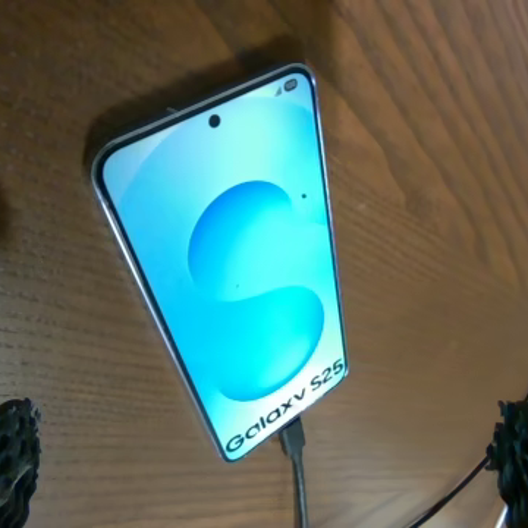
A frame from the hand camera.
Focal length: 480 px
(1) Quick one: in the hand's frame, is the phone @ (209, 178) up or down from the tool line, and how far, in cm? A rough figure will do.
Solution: Up 4 cm.
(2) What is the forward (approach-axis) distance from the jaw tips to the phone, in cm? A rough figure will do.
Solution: 6 cm.
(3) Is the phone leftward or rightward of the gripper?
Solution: Left.
